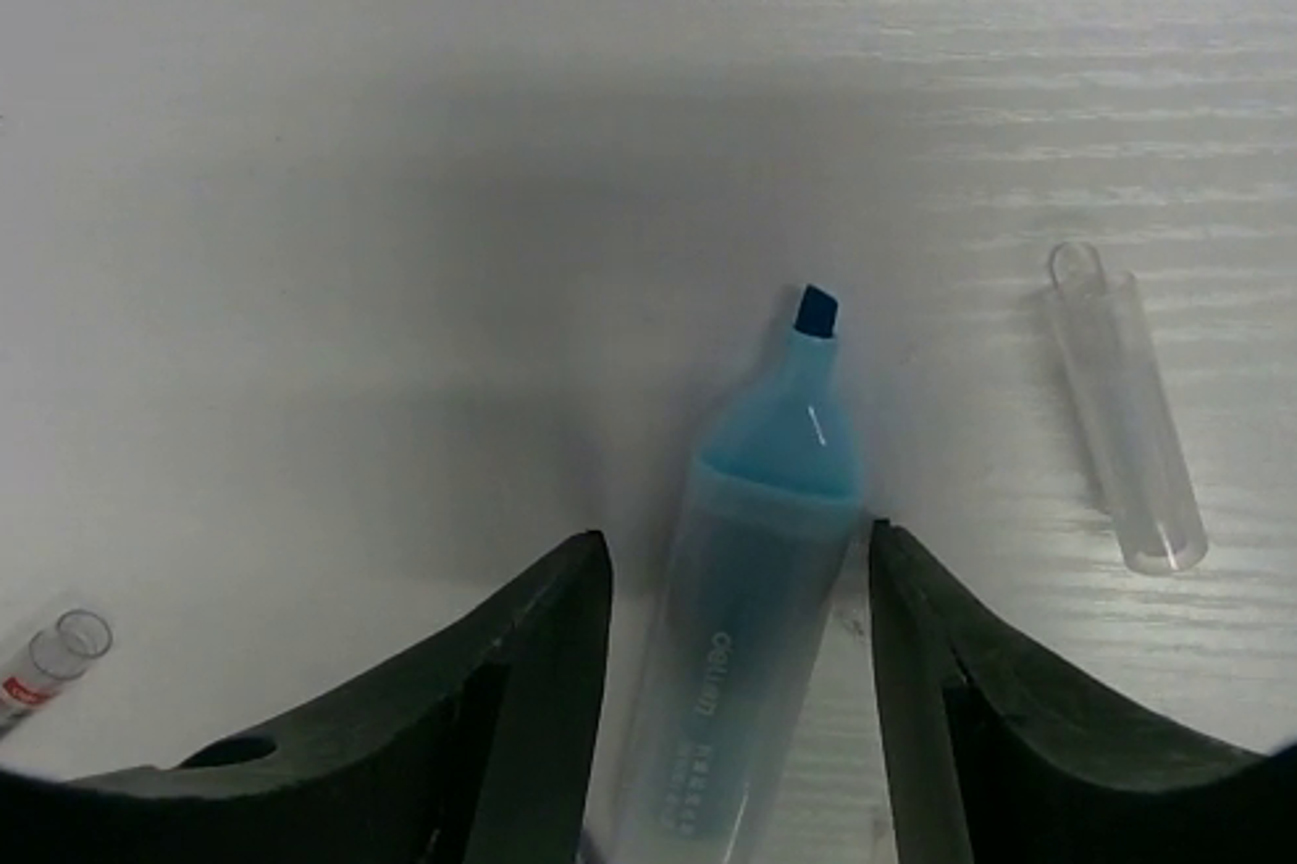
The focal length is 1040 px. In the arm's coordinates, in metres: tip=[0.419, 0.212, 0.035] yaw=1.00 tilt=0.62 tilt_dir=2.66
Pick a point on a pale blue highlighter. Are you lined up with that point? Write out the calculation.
Pale blue highlighter: at (773, 508)
Spot straight below the gripper: (738, 551)
Gap right in the picture ≈ 0.005 m
Gap up in the picture ≈ 0.008 m
Picture right, in the arm's axes = (cos(yaw), sin(yaw)) = (cos(1.00), sin(1.00)) = (0.540, 0.841)
Picture up, in the arm's axes = (-sin(yaw), cos(yaw)) = (-0.841, 0.540)
Move = gap right * picture right + gap up * picture up = 0.005 * (0.540, 0.841) + 0.008 * (-0.841, 0.540) = (-0.004, 0.009) m
Target = tip + move = (0.419, 0.212) + (-0.004, 0.009) = (0.415, 0.221) m
Length of the move = sqrt((-0.004)^2 + 0.009^2) = 0.010 m
Lined up (within 0.02 m)? 0.010 < 0.02, so yes
